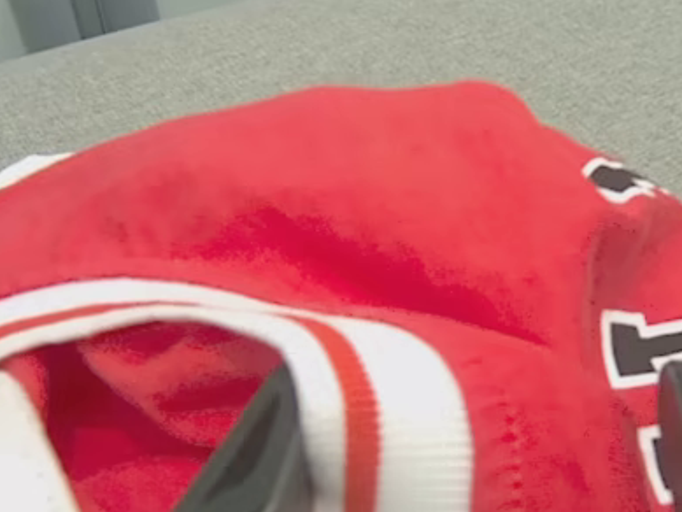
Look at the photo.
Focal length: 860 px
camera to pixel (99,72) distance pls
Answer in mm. The depth is 326 mm.
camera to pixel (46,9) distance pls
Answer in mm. The depth is 657 mm.
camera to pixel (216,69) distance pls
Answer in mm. The depth is 322 mm.
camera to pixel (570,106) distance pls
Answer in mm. The depth is 316 mm.
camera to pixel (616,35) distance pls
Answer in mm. The depth is 352 mm.
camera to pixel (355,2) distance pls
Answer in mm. The depth is 357 mm.
